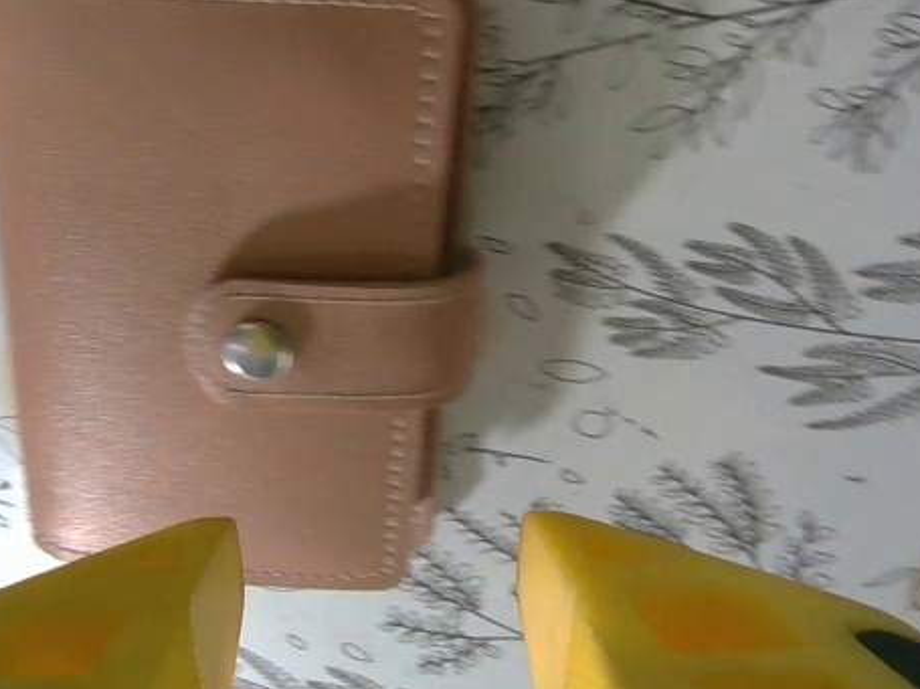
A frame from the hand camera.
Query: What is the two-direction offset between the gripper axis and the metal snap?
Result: 1.8 centimetres to the left; 0.9 centimetres up.
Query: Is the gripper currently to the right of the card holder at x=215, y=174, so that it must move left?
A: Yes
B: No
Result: A
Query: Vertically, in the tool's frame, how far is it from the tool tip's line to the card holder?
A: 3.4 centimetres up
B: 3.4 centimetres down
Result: A
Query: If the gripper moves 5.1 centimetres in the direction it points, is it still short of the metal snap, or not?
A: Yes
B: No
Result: B
